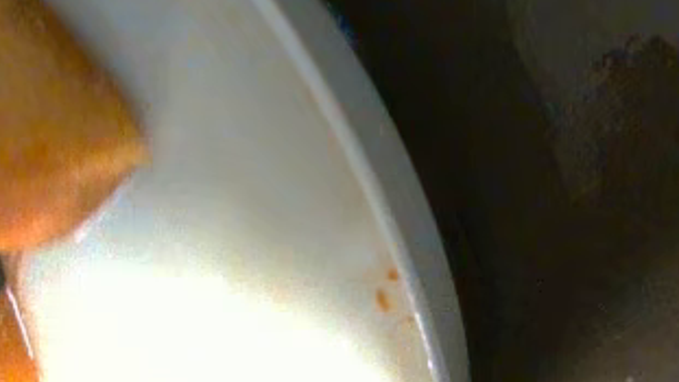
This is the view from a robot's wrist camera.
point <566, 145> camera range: 83 mm.
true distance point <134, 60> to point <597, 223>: 75 mm.
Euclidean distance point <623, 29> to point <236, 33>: 53 mm.
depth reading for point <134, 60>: 116 mm.
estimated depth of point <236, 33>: 102 mm.
